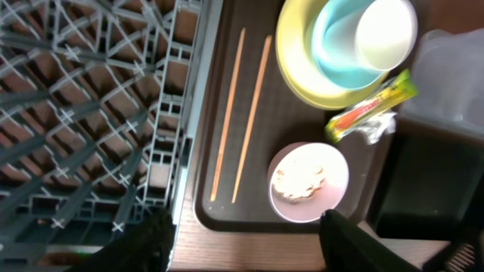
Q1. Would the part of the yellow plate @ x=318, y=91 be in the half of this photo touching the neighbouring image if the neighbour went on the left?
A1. no

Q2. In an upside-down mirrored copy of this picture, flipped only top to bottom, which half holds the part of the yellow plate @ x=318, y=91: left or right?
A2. right

